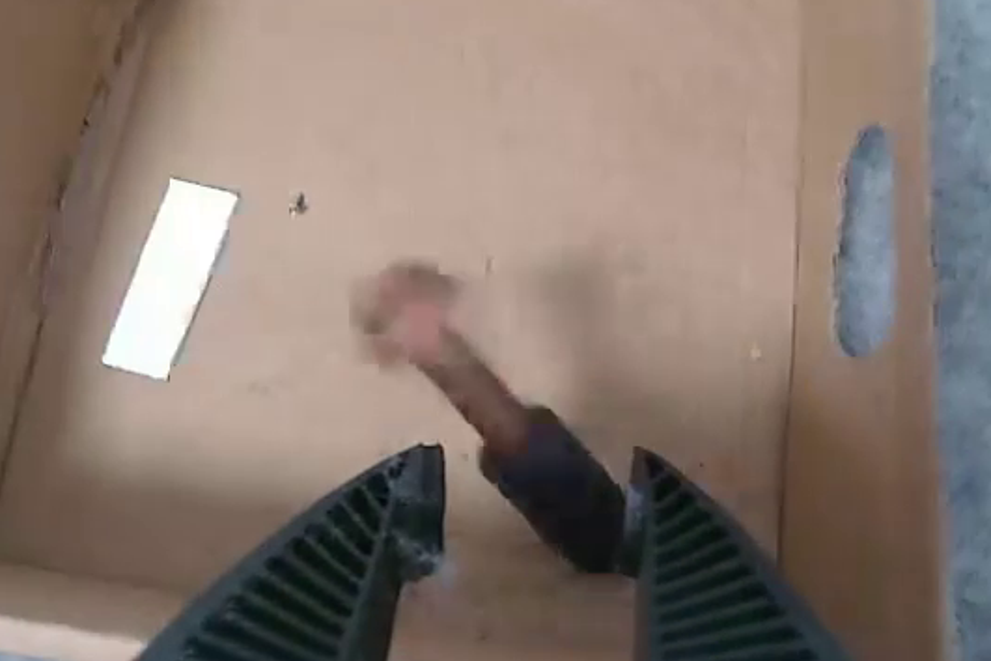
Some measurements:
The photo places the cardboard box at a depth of 15 cm.
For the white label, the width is 2 cm.
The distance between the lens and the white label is 21 cm.
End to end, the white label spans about 5 cm.
